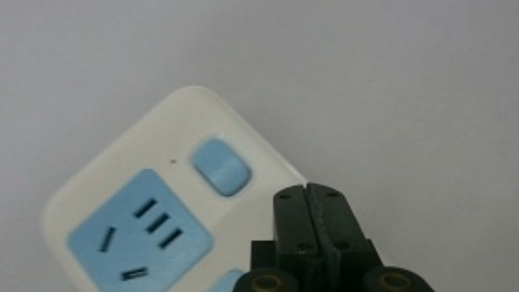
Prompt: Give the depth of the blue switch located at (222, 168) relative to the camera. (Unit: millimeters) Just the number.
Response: 120

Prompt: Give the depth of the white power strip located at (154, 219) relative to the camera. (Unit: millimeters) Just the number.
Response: 119

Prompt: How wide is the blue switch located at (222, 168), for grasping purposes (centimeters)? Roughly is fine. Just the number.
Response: 1

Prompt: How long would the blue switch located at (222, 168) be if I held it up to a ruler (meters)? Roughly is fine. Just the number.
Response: 0.02

